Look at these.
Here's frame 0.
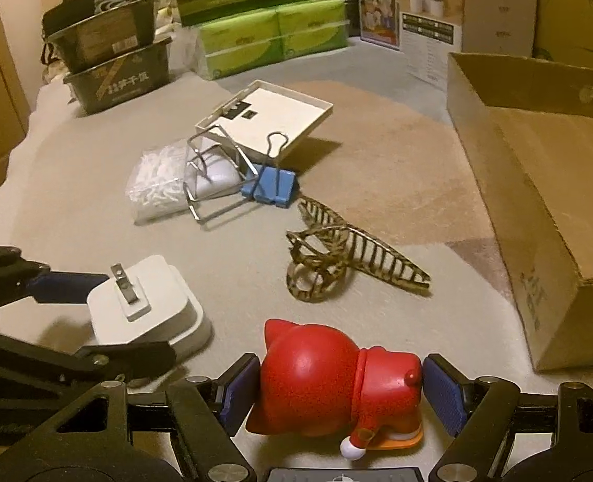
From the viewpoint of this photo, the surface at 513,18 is 370 millimetres away.
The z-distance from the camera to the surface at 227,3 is 576 millimetres.
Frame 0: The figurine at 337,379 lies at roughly 117 millimetres from the camera.
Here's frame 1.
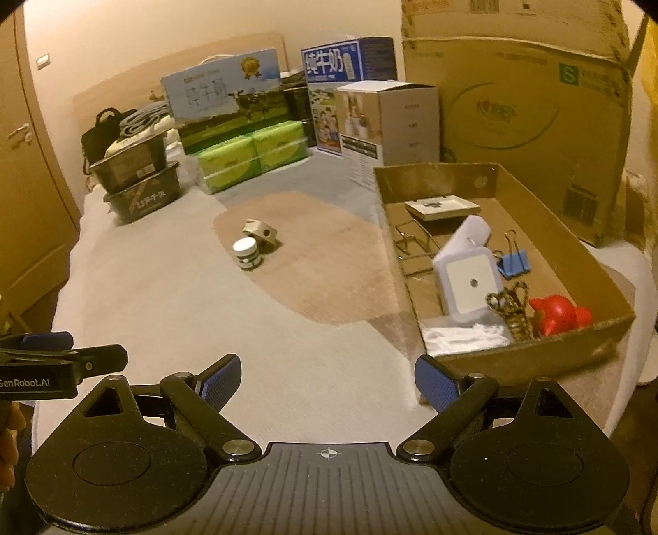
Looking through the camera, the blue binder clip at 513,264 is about 313 millimetres away.
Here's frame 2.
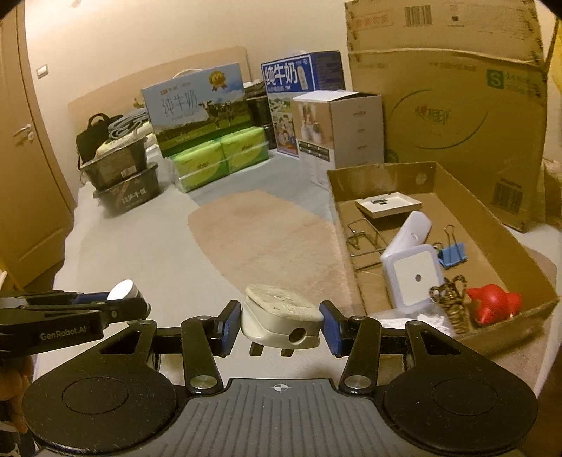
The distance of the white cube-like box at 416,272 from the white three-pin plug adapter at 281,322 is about 192 millimetres.
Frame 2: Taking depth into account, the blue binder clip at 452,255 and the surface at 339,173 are 229 millimetres apart.
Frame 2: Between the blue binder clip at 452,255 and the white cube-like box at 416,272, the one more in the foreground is the white cube-like box.
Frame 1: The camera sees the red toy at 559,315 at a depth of 219 millimetres.
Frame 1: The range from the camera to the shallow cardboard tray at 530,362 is 194 millimetres.
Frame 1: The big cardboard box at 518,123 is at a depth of 346 millimetres.
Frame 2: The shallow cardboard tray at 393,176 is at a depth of 426 millimetres.
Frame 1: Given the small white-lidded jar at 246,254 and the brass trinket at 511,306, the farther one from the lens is the small white-lidded jar.
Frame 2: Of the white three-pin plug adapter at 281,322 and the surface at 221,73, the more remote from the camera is the surface at 221,73.
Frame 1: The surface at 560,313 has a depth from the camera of 219 millimetres.
